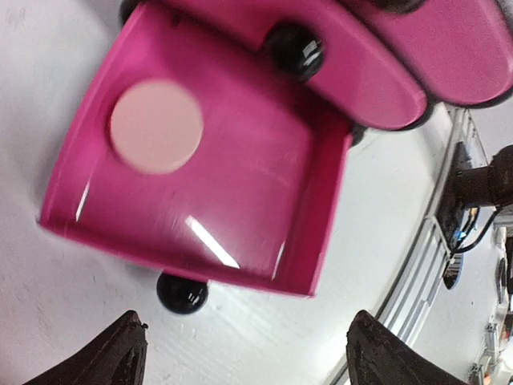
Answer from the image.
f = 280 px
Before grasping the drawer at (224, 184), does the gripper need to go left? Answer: yes
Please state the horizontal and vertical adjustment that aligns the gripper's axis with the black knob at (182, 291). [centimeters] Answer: 3.5 cm to the left; 2.1 cm down
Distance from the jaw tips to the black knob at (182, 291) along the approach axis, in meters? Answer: ~0.039 m
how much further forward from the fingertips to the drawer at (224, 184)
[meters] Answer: ~0.107 m
